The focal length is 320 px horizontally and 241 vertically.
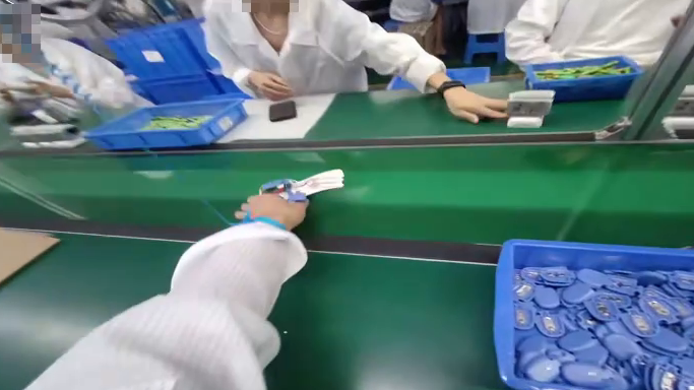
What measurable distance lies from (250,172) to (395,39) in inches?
30.79

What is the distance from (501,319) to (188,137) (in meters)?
0.90

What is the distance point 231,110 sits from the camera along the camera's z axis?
0.99m

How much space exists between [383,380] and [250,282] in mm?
355

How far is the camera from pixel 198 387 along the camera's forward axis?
155 mm

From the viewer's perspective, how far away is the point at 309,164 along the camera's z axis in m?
1.24

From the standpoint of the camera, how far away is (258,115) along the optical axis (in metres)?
0.99

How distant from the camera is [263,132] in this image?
862 mm

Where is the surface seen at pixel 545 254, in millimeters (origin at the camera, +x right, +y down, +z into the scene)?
(222, 88, 324)

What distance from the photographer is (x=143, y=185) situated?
142.9 centimetres

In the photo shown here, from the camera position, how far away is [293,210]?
1.502ft

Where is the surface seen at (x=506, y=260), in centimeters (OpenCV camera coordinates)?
(15.9, 8.7, 29.3)

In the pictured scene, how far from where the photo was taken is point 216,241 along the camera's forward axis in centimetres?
33.3

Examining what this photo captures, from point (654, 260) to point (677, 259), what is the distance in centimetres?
1.8

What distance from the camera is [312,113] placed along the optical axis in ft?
3.14

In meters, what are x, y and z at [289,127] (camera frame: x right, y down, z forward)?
(-0.140, -0.220, 0.864)
